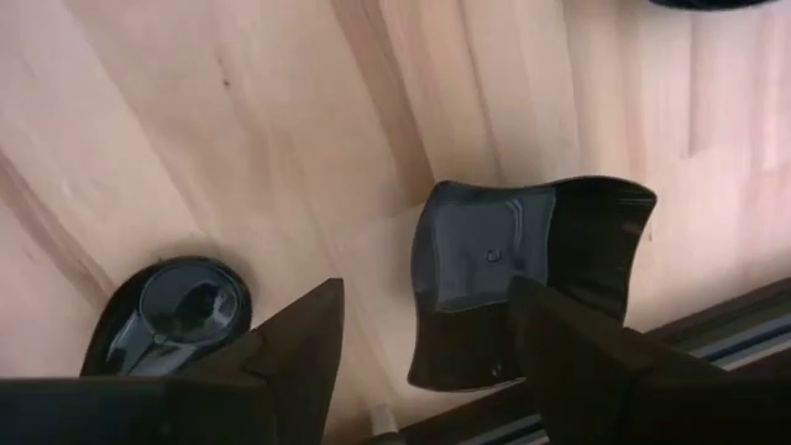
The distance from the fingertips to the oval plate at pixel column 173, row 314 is 11 centimetres.
